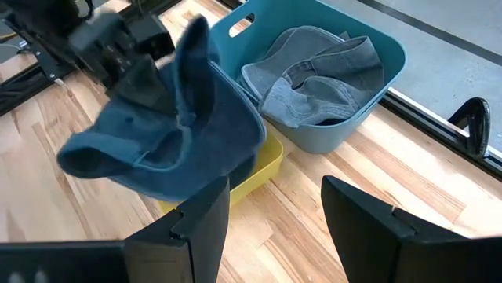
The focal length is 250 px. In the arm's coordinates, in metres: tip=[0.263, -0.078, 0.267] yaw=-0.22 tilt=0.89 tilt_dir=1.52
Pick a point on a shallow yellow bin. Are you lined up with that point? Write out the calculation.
Shallow yellow bin: pixel (265, 170)
Spot straight below the gripper: (303, 254)
Error right in the image ≈ -0.042 m
Error up in the image ≈ 0.103 m
Image right, in the arm's axes = (cos(yaw), sin(yaw)) = (cos(-0.22), sin(-0.22)) = (0.976, -0.218)
Image up, in the arm's axes = (-sin(yaw), cos(yaw)) = (0.218, 0.976)
Move = error right · image right + error up · image up = -0.042 · (0.976, -0.218) + 0.103 · (0.218, 0.976) = (-0.019, 0.110) m
Goal = tip + move = (0.263, -0.078) + (-0.019, 0.110) = (0.244, 0.032) m
Length of the move = √((-0.019)² + 0.110²) = 0.112 m
Lined up (within 0.02 m)? 0.112 ≥ 0.02, so no
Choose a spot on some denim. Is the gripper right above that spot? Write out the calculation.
Denim: pixel (314, 81)
Spot straight below the gripper: (303, 254)
Error right in the image ≈ 0.041 m
Error up in the image ≈ 0.242 m
Image right, in the arm's axes = (cos(yaw), sin(yaw)) = (cos(-0.22), sin(-0.22)) = (0.976, -0.218)
Image up, in the arm's axes = (-sin(yaw), cos(yaw)) = (0.218, 0.976)
Move = error right · image right + error up · image up = 0.041 · (0.976, -0.218) + 0.242 · (0.218, 0.976) = (0.093, 0.227) m
Goal = tip + move = (0.263, -0.078) + (0.093, 0.227) = (0.356, 0.149) m
Length of the move = √(0.093² + 0.227²) = 0.245 m
Lined up (within 0.02 m)? 0.245 ≥ 0.02, so no
